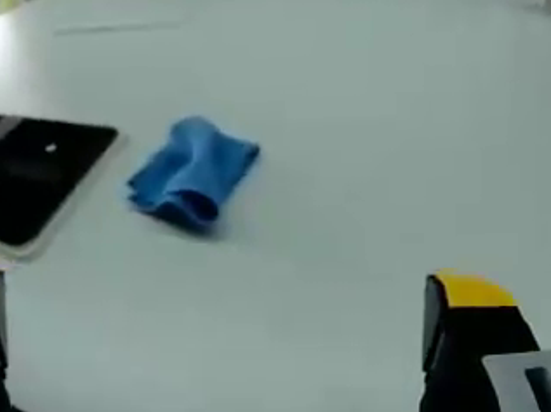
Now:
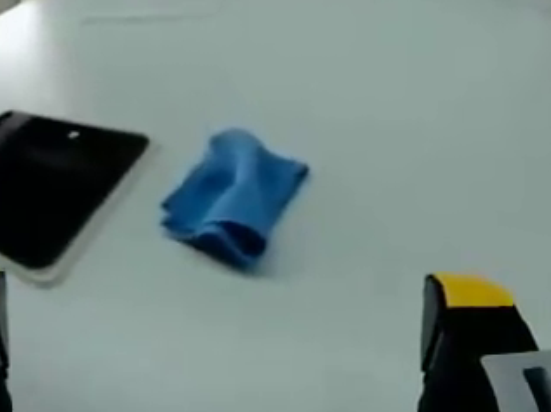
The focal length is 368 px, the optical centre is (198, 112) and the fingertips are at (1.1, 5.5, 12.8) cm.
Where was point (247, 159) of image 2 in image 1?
[203, 141]
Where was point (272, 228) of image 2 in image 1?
[225, 201]
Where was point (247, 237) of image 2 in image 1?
[201, 203]
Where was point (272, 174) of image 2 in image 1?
[225, 154]
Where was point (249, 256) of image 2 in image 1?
[204, 220]
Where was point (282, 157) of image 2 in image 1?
[235, 138]
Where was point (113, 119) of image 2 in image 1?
[85, 115]
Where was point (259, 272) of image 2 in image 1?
[214, 236]
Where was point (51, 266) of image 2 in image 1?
[30, 243]
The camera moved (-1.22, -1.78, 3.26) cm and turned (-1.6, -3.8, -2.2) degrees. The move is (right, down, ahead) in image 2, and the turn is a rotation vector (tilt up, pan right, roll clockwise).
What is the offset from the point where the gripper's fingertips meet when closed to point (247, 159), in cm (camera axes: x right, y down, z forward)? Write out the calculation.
Match in image 1: (203, 141)
Lens distortion: small
Without the rotation = (203, 141) rotated by (1.6, 3.8, 2.2) degrees = (227, 131)
Shift in y = 131 - 159 = -28 px
Pixels from centre = 131 - 112 = 19 px
Depth = (focal length * move down - pixels from centre * move ahead) / shift = (368 * (-1.78) - 19 * 3.26) / (-28) = (-655.04 - 61.94) / (-28) = -716.98 / (-28) = 25.6 cm
Right of the camera = (x - centre x) * depth / focal length = (247 - 198) * 25.6 / 368 = 3.4 cm
Down from the camera = (y - centre y) * depth / focal length = (159 - 112) * 25.6 / 368 = 3.3 cm
Offset = (right, down, depth) - fingertips = (3.4, 3.3, 25.6) - (1.1, 5.5, 12.8) = (2.3, -2.2, 12.8) cm
If I closed now, would that point be between the fingertips? no
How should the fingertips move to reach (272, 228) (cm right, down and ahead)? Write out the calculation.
Match in image 1: (225, 201)
Lens distortion: too large to triangulate
Depth by eye ~ 22.4 cm
Right of the camera ~ 4.7 cm
Down from the camera ~ 7.4 cm
Offset = (right, down, depth) - fingertips = (4.7, 7.4, 22.4) - (1.1, 5.5, 12.8) = (3.6, 1.9, 9.6) cm
If I closed now, would that point be between the fingertips? no
